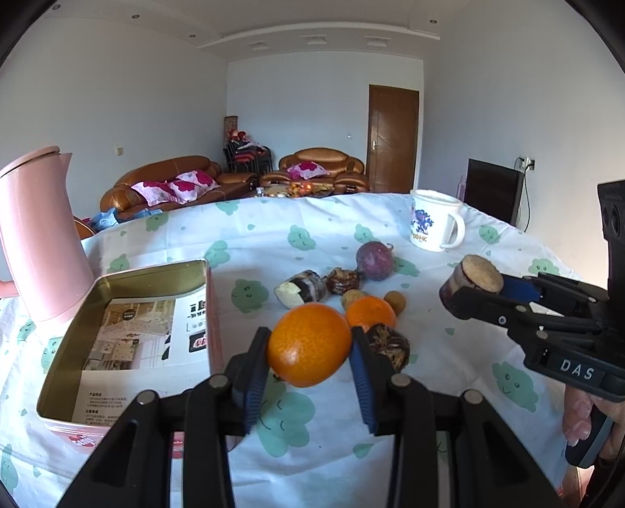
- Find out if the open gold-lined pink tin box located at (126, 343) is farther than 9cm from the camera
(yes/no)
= yes
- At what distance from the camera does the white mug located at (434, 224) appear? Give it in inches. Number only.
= 15.3
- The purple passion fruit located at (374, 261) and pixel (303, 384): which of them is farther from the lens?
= purple passion fruit located at (374, 261)
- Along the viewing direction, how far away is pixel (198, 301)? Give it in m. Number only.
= 0.254
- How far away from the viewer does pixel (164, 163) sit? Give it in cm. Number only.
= 254.4
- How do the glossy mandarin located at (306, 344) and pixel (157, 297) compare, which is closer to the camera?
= glossy mandarin located at (306, 344)
